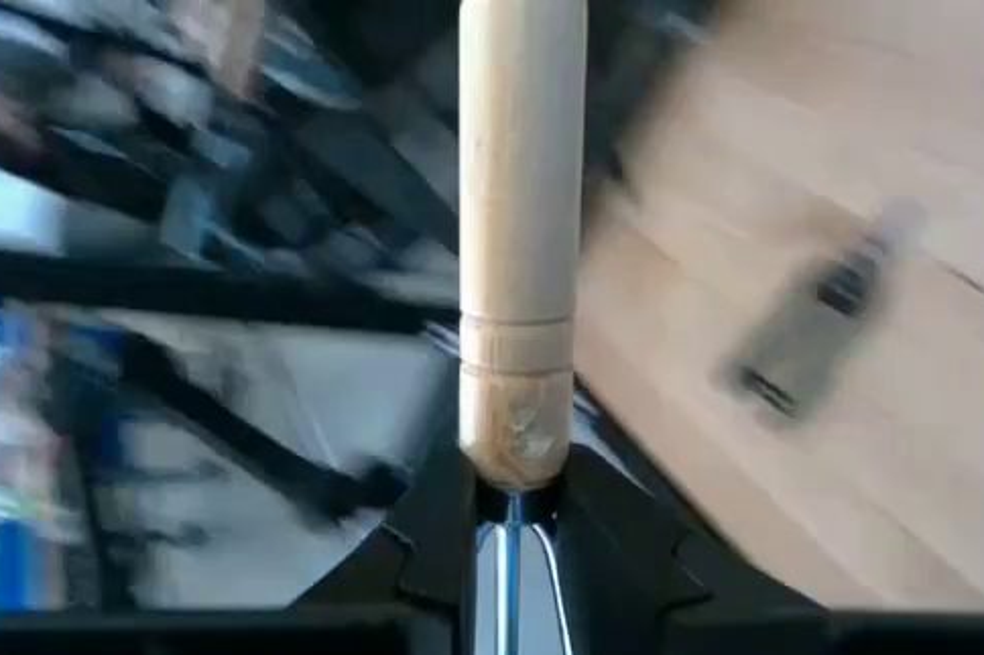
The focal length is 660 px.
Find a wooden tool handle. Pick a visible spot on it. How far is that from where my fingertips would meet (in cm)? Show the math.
Where the fingertips would meet: at (520, 474), depth ~ 10.9 cm
Wooden tool handle: at (521, 33), depth ~ 8.2 cm
Ahead = object depth - fingertip depth = 8.2 - 10.9 = -2.7 cm
Right of the fingertips ~ -0.2 cm
Down from the fingertips ~ -6.0 cm
Distance = sqrt(ahead**2 + right**2 + down**2) = sqrt((-2.7)**2 + (-0.2)**2 + (-6.0)**2) = 6.6 cm
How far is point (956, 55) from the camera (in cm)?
38.8
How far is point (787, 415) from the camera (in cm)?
46.1
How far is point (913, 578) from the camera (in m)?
0.392
